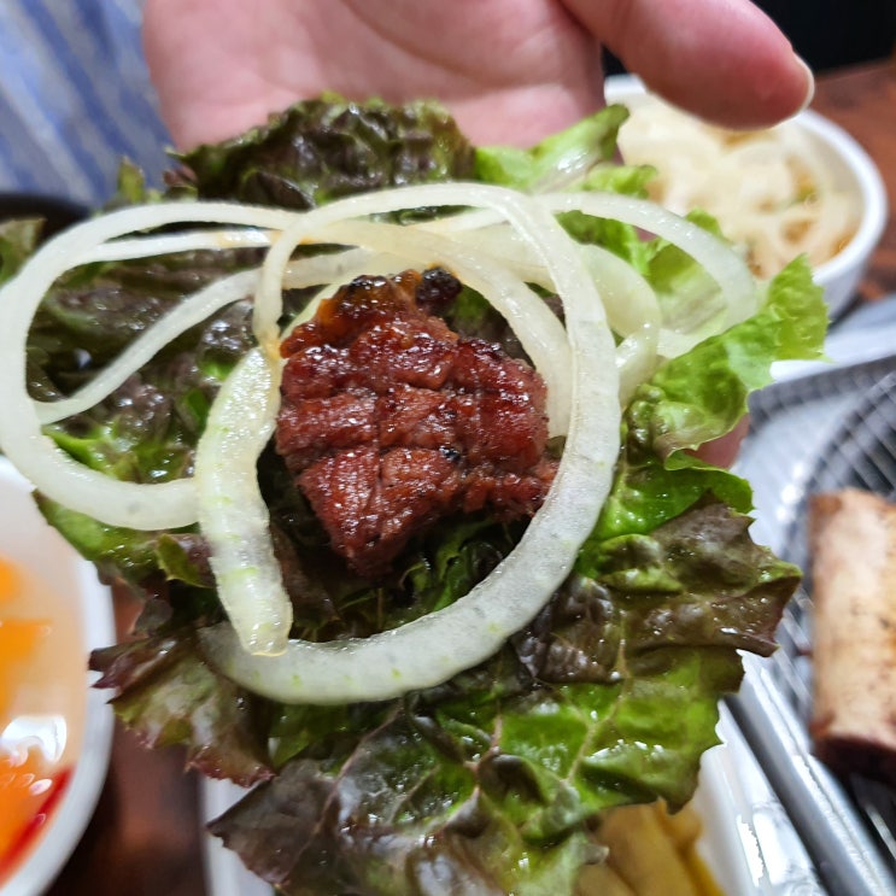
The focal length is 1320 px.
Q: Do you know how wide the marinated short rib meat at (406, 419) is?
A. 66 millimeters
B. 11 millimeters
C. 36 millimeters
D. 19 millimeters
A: C
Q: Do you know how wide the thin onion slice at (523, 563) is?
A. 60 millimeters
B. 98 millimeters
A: A
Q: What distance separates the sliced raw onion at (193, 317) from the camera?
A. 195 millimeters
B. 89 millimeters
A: A
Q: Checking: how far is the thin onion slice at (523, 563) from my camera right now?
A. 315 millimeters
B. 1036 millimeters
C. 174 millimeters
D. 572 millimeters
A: C
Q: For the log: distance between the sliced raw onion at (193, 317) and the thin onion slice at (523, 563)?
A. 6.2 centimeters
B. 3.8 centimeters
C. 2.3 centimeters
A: A
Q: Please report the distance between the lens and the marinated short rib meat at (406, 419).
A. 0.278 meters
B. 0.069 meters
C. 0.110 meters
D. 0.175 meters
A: D
